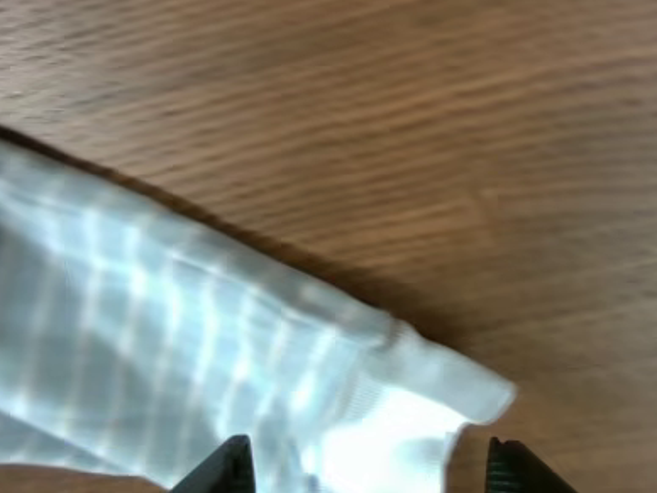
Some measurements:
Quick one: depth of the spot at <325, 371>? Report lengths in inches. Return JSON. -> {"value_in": 5}
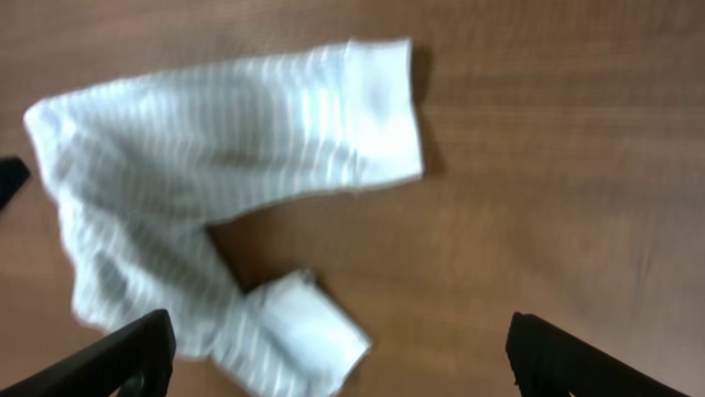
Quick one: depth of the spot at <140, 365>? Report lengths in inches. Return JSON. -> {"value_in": 3}
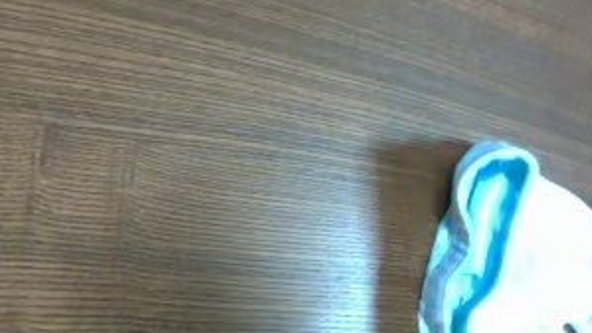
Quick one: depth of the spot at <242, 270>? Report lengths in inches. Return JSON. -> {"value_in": 11}
